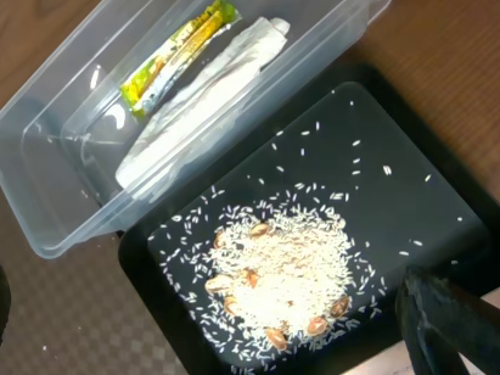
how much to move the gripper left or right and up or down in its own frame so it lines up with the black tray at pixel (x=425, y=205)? Right by 17.4 centimeters and down by 9.1 centimeters.
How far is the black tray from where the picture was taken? Around 30.3 centimeters.
